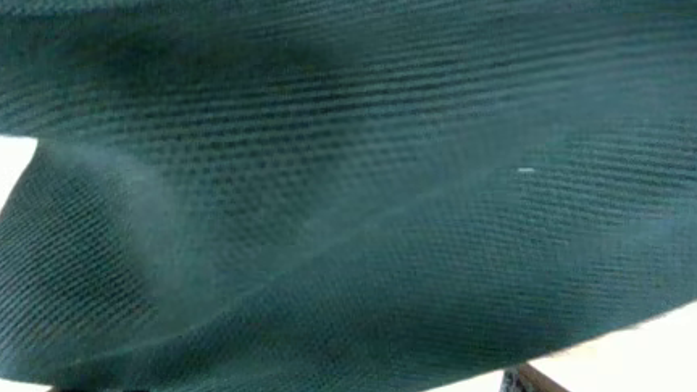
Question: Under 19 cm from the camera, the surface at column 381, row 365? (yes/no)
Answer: yes

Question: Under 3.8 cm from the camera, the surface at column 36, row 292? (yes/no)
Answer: no

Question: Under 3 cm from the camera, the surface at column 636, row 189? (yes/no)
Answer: no

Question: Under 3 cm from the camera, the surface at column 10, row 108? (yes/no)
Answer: no

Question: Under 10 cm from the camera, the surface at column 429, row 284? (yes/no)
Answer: yes

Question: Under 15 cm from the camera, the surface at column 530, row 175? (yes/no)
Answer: yes

